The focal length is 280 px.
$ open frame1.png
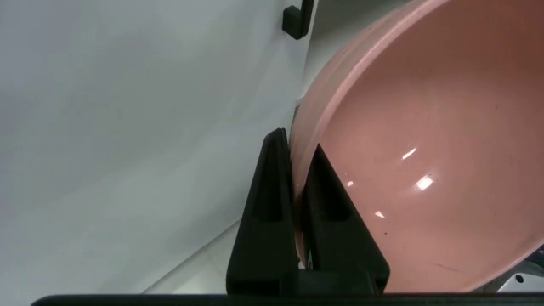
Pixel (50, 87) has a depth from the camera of 15 cm.
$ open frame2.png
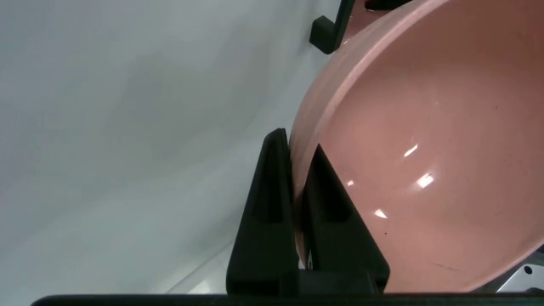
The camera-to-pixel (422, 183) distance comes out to 17 cm.
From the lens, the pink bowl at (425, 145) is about 17 cm away.
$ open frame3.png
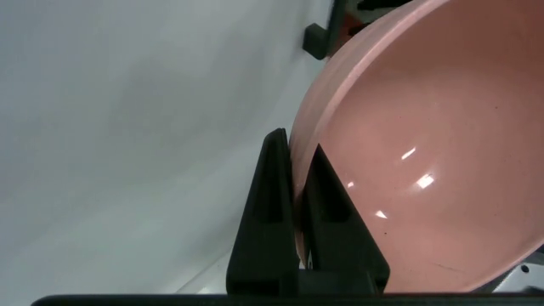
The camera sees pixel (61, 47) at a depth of 10 cm.
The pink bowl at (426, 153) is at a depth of 17 cm.
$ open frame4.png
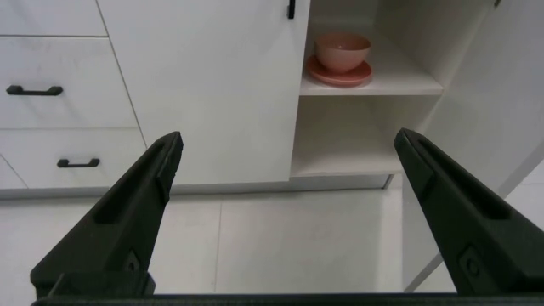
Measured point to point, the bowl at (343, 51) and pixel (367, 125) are 41 cm apart.
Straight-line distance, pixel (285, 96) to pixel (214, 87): 16 cm.
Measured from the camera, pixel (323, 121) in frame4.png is 102 cm away.
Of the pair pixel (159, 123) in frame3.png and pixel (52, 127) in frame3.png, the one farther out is pixel (159, 123) in frame3.png.
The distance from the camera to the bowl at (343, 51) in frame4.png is 67 cm.
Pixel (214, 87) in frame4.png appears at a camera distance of 63 cm.
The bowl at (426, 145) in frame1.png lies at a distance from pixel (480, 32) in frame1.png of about 6 cm.
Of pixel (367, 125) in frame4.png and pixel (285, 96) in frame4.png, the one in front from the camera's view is pixel (285, 96) in frame4.png.
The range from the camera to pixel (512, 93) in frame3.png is 14 cm.
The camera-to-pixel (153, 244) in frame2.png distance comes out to 29 cm.
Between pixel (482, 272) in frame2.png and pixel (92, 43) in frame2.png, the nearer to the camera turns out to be pixel (92, 43) in frame2.png.
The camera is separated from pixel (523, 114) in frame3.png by 15 cm.
